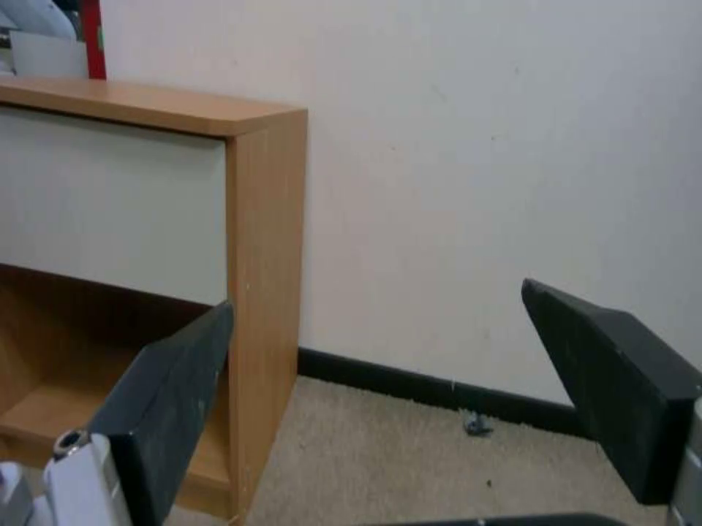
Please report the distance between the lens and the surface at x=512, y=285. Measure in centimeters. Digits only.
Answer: 74.3
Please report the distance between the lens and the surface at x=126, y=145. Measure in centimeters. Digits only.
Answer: 39.8
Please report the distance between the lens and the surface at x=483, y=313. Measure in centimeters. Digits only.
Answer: 76.7
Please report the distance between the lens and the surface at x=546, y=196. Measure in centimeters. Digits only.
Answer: 68.5
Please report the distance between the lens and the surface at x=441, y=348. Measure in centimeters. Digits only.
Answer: 80.2
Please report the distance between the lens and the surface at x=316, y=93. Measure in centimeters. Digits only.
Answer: 67.6
